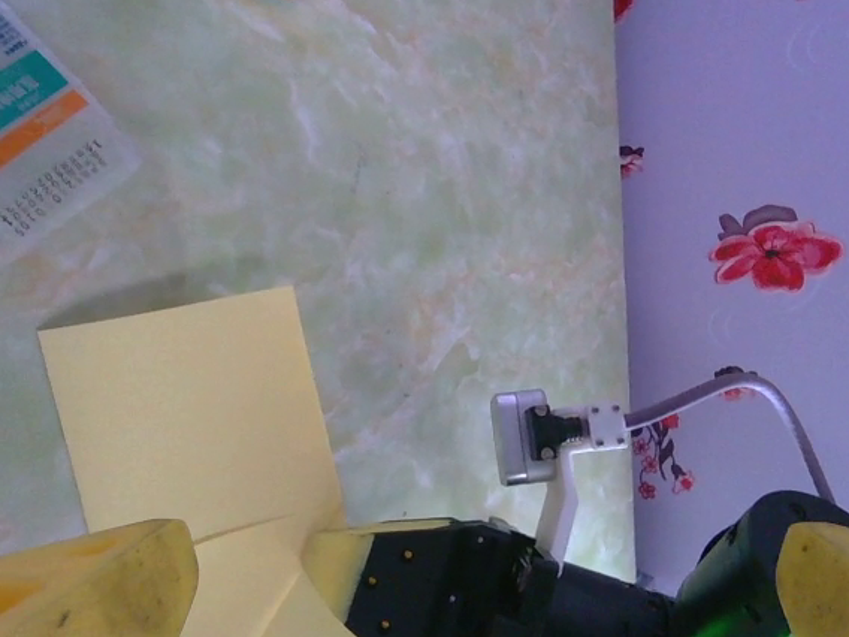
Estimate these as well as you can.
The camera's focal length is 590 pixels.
- gripper centering move for the printed packet at 38,138: Left 16.0 cm; up 3.2 cm.
- the printed packet at 38,138 axial distance ahead of gripper: 14.1 cm.
